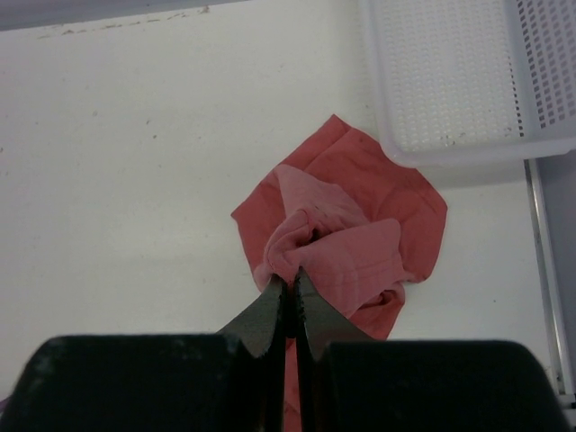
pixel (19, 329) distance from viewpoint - 52 centimetres
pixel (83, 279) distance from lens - 52 centimetres
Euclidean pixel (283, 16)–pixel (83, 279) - 50 centimetres
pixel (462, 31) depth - 51 centimetres
